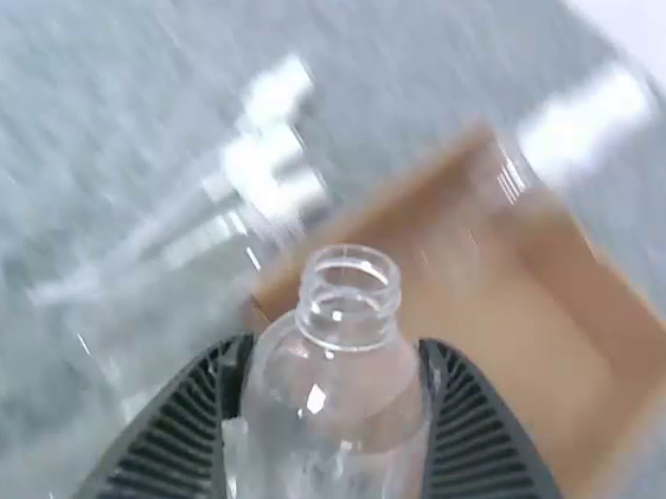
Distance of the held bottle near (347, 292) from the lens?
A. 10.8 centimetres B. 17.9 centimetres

A. 10.8 centimetres

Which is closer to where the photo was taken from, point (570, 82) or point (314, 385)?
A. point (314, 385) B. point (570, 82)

A. point (314, 385)

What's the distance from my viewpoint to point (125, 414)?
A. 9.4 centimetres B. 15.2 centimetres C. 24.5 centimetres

C. 24.5 centimetres

